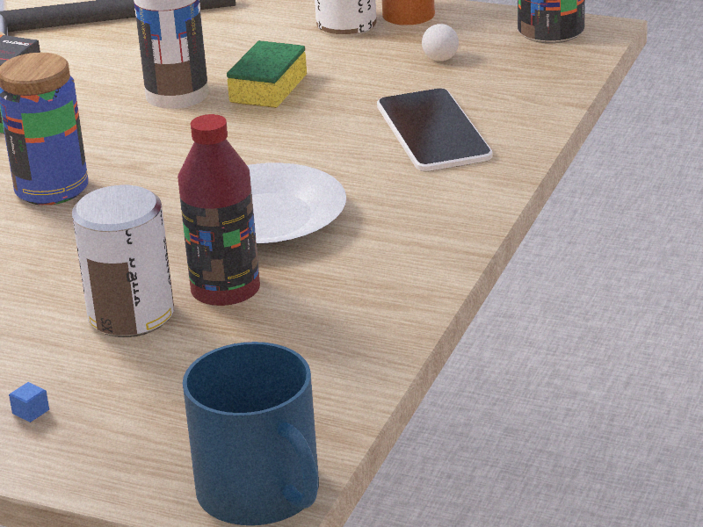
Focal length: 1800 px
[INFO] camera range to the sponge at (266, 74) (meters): 1.9
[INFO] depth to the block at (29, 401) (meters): 1.4
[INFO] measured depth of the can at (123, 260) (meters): 1.5
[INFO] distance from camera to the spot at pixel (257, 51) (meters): 1.9
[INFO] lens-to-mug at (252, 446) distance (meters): 1.3
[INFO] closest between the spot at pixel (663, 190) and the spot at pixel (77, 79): spot at pixel (77, 79)
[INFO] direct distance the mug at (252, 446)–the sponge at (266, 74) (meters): 0.7
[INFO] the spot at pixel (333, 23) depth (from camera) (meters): 2.0
